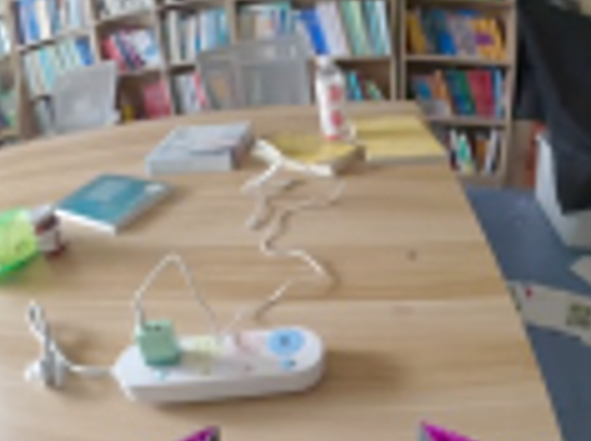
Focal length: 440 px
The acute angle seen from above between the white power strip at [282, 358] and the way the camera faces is 89 degrees.
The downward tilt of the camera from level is 30 degrees.
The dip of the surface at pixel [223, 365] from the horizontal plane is 2 degrees.
